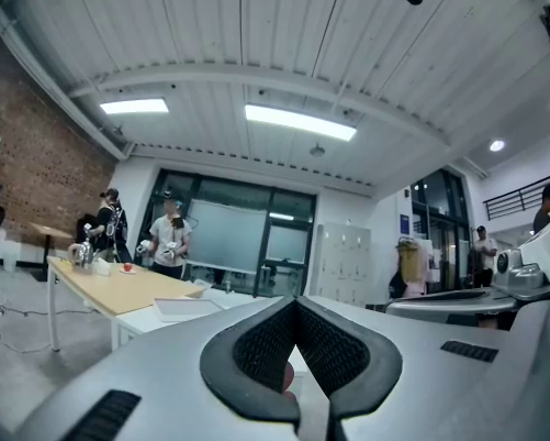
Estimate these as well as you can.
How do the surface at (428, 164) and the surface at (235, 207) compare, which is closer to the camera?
The surface at (428, 164)
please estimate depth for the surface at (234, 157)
3.06 m
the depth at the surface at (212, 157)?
3.03 m
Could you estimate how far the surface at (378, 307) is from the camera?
2.68 m
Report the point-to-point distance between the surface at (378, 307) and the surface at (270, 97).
3.88 m
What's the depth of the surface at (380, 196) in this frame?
2.94 m
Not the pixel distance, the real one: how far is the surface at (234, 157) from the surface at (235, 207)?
0.97 m
